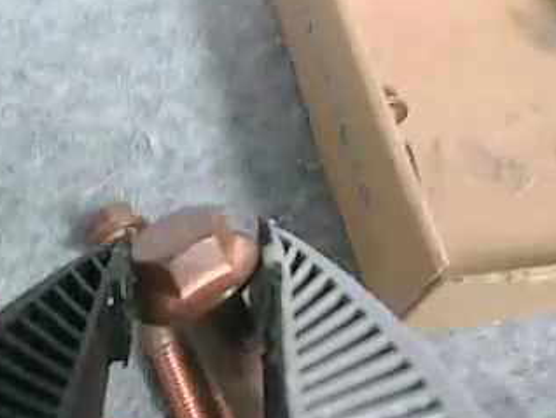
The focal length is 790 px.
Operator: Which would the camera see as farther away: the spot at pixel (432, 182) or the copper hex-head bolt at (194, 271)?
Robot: spot at pixel (432, 182)
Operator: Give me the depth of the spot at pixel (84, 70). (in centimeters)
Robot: 29.9
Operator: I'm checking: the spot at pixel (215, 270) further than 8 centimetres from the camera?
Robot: yes
